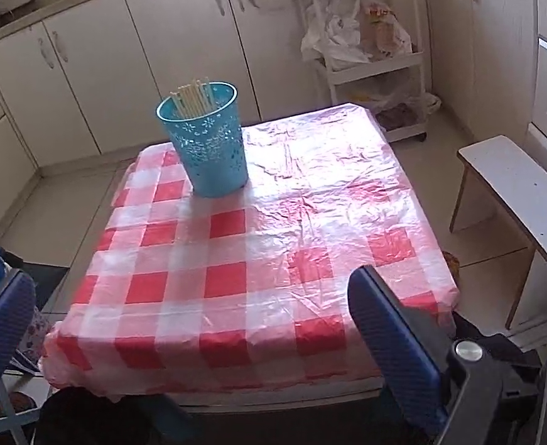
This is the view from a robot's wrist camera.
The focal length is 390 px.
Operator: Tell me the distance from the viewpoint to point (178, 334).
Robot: About 43.9 centimetres
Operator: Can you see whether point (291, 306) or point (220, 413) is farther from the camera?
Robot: Point (220, 413)
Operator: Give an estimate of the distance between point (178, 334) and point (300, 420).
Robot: About 43.1 centimetres
